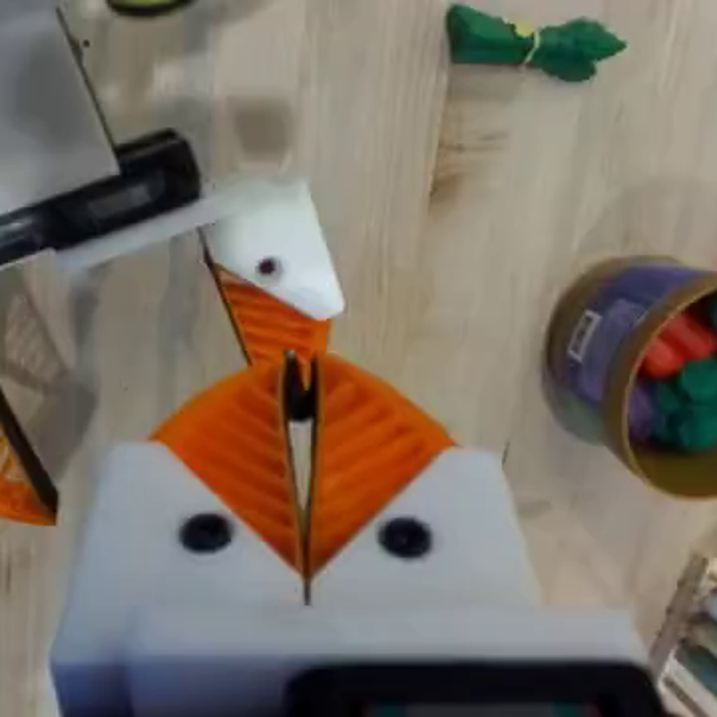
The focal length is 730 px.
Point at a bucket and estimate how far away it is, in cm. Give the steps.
Pixel: (612, 311)
Edge pixels: (658, 486), (703, 269)
Apparent size = sqrt((703 - 658)^2 + (486 - 269)^2) = 222 px
True size: about 13.8 cm
Distance = focal length * true size / apparent size = 730 * 13.8 / 222 = 45.4 cm
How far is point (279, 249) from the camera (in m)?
0.255
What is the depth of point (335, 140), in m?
0.429
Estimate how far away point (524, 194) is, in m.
0.466
